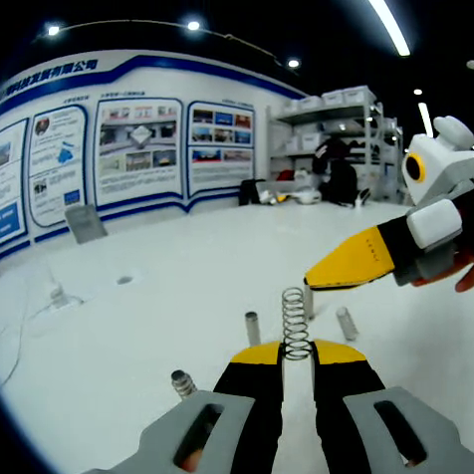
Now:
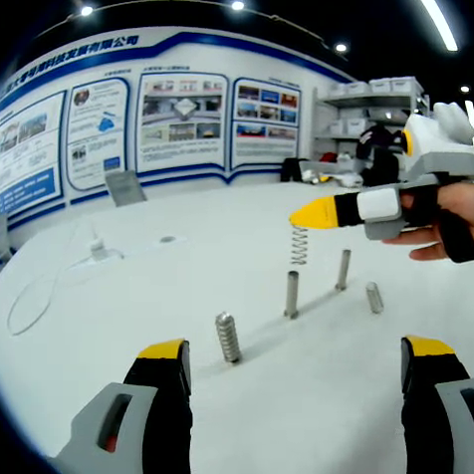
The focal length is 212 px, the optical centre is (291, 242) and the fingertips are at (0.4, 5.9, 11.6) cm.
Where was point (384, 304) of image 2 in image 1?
[357, 329]
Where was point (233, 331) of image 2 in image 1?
[192, 388]
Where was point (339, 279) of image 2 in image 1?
[305, 308]
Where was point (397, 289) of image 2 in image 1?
[368, 310]
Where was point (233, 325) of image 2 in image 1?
[191, 382]
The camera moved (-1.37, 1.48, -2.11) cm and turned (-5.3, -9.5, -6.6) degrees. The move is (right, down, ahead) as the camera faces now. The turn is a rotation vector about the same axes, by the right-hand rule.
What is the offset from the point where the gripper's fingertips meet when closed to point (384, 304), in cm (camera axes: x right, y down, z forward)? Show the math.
In image 1: (357, 329)
Lens distortion: too large to triangulate
Depth by eye ≈ 25.4 cm
Right of the camera ≈ 12.3 cm
Down from the camera ≈ 8.3 cm
From the fingertips = (right, down, depth) − fingertips = (12.3, 8.3, 25.4) − (0.4, 5.9, 11.6) = (11.9, 2.4, 13.8) cm
Is that point where the fingertips would close? no
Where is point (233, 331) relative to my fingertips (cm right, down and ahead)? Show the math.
In image 1: (192, 388)
Lens distortion: too large to triangulate
Depth by eye ≈ 15.6 cm
Right of the camera ≈ -4.7 cm
Down from the camera ≈ 7.2 cm
From the fingertips = (right, down, depth) − fingertips = (-4.7, 7.2, 15.6) − (0.4, 5.9, 11.6) = (-5.1, 1.3, 4.0) cm
Is that point where the fingertips would close? no
